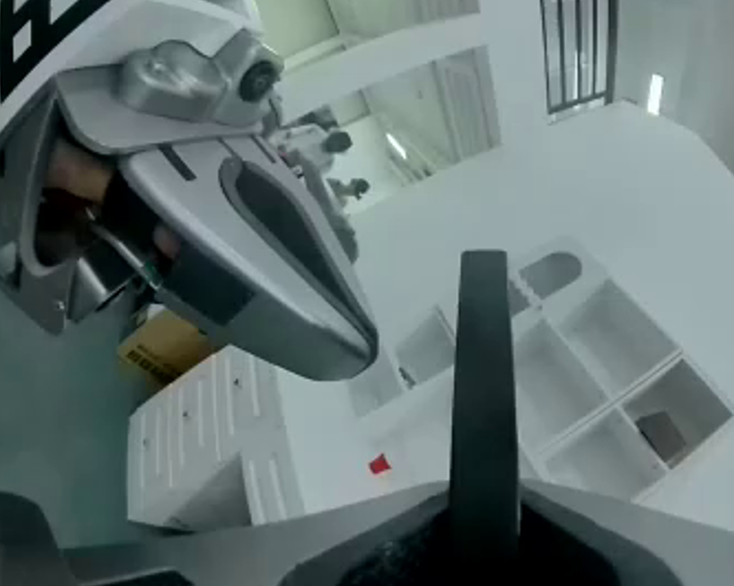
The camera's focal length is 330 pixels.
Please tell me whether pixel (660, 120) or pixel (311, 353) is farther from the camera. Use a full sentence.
From the camera's viewpoint, the farther of pixel (660, 120) and pixel (311, 353) is pixel (660, 120).

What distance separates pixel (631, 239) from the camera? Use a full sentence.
Seen from the camera, pixel (631, 239) lies at a depth of 4.4 feet.

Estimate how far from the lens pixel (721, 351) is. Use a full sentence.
The camera sees pixel (721, 351) at a depth of 2.8 feet.

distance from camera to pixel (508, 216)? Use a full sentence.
Pixel (508, 216) is at a depth of 6.0 feet.

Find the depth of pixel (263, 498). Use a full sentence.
The distance from the camera to pixel (263, 498) is 2.8 feet.

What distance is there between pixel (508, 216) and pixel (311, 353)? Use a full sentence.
Pixel (508, 216) and pixel (311, 353) are 6.5 feet apart.

